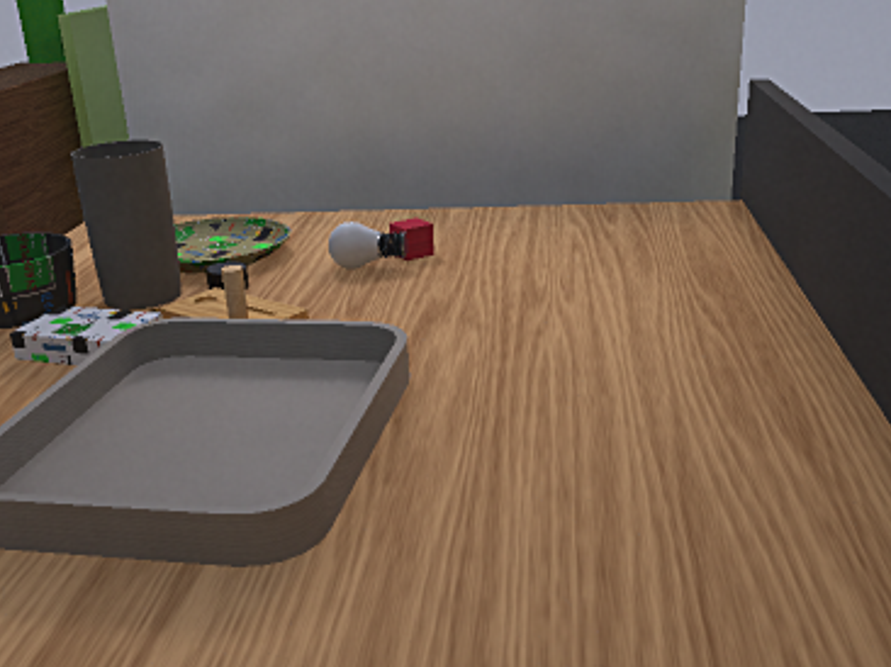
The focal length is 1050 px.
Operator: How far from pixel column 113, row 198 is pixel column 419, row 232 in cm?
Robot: Roughly 30.5 cm
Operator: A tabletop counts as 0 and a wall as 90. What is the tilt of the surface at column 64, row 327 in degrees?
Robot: Roughly 2 degrees
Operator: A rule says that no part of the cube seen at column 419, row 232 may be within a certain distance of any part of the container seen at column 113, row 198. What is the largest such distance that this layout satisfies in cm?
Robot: Roughly 21.9 cm
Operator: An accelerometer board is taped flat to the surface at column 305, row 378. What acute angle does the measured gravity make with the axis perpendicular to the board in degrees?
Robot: Roughly 0 degrees
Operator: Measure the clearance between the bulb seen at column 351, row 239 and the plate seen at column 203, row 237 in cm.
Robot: Roughly 6.3 cm
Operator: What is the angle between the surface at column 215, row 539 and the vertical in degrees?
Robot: Roughly 0 degrees
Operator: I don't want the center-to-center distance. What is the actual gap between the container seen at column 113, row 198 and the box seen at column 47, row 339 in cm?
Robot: Roughly 5.9 cm
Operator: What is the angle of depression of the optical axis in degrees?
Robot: Roughly 21 degrees
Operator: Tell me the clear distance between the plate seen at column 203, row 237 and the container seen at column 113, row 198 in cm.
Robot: Roughly 1.4 cm
